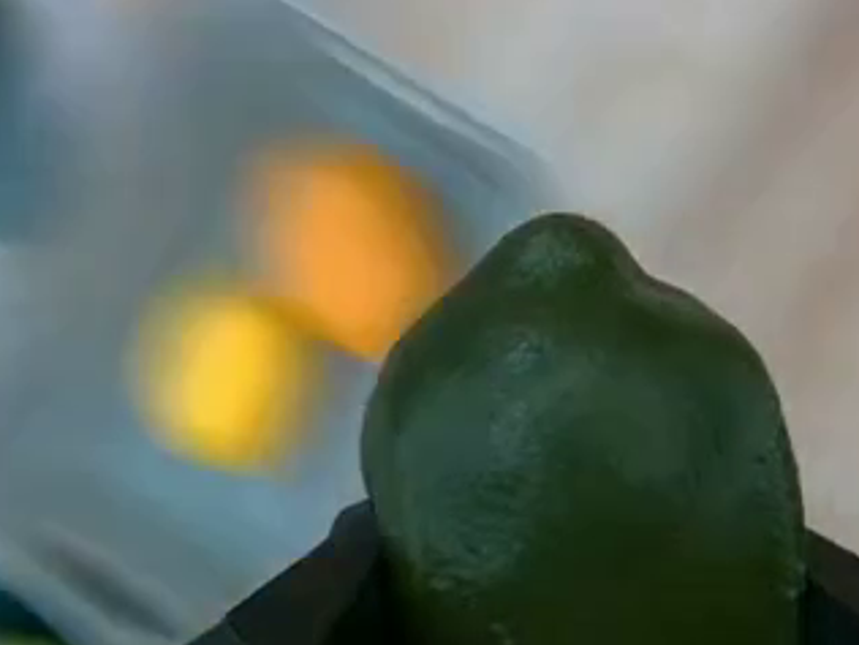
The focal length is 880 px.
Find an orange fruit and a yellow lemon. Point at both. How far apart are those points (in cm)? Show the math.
Orange fruit: pixel (352, 238), depth ≈ 27.8 cm
Yellow lemon: pixel (221, 374), depth ≈ 29.7 cm
Gap across the image ≈ 6.3 cm
Depth gap = 29.7 - 27.8 = 1.9 cm
Distance = sqrt(gap across the image^2 + depth gap^2) = sqrt(6.3^2 + 1.9^2) = 6.6 cm
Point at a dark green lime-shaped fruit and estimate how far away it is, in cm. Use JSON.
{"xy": [585, 583], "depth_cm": 8.2}
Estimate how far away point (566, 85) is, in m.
0.319
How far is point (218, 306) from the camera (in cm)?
30.0
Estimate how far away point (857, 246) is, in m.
0.297
